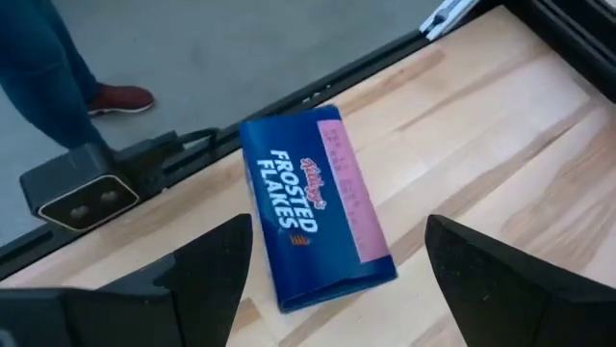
[request] Give the sideways, vertical and forward/back distances from the fingertips to the blue cereal box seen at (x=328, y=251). Reply in plain English.
[reply] About 0.00 m left, 0.00 m down and 0.01 m back.
